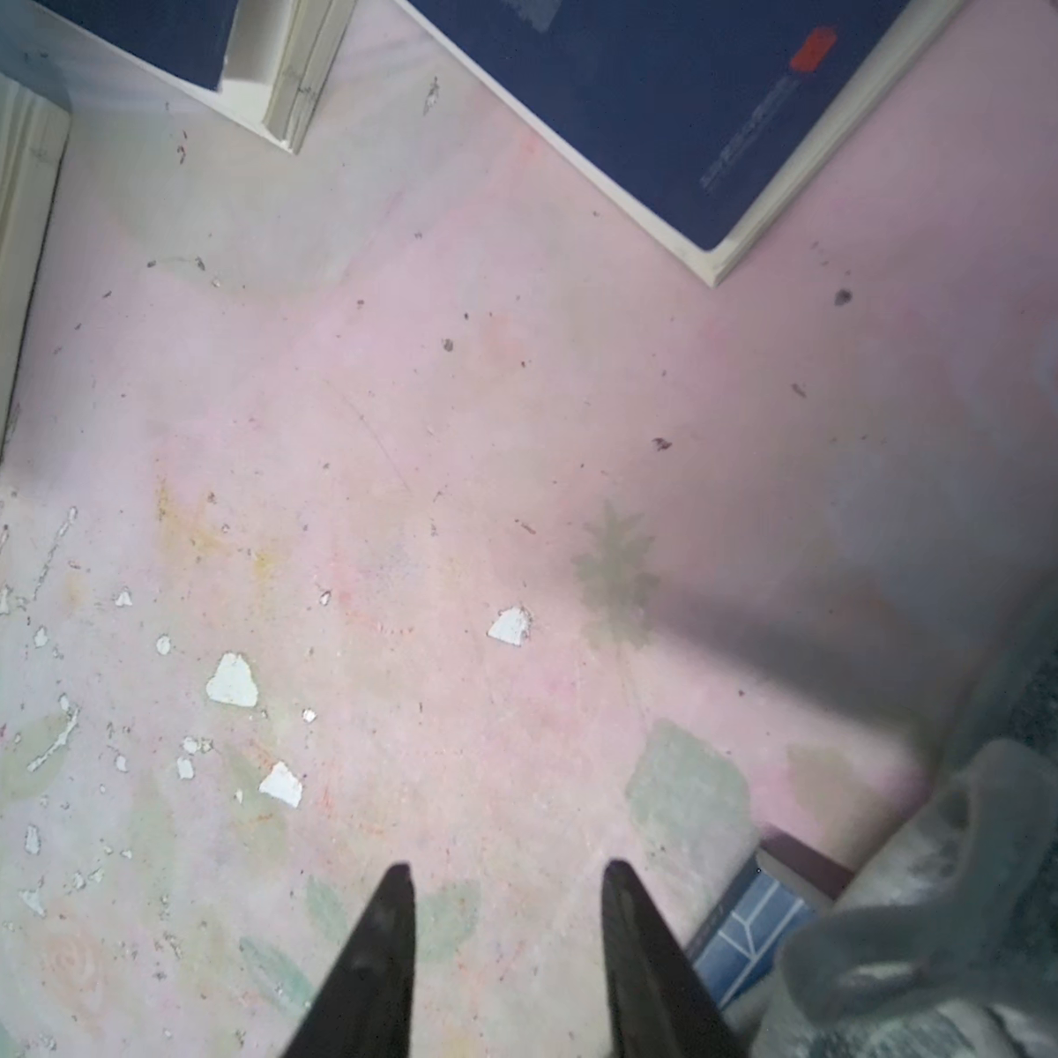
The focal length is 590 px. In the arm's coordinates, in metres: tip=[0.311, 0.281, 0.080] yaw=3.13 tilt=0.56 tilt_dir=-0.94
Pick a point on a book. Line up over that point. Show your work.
Book: at (699, 104)
Going straight down, the gripper lands at: (575, 736)
Offset right in the picture ≈ 0.028 m
Offset up in the picture ≈ 0.137 m
Picture right, in the arm's axes = (cos(yaw), sin(yaw)) = (cos(3.13), sin(3.13)) = (-1.000, 0.012)
Picture up, in the arm's axes = (-sin(yaw), cos(yaw)) = (-0.012, -1.000)
Move = offset right × picture right + offset up × picture up = 0.028 × (-1.000, 0.012) + 0.137 × (-0.012, -1.000) = (-0.030, -0.137) m
Goal = tip + move = (0.311, 0.281) + (-0.030, -0.137) = (0.281, 0.144) m
Length of the move = √((-0.030)² + (-0.137)²) = 0.140 m
Already lined up (within 0.02 m)? 0.140 ≥ 0.02, so no
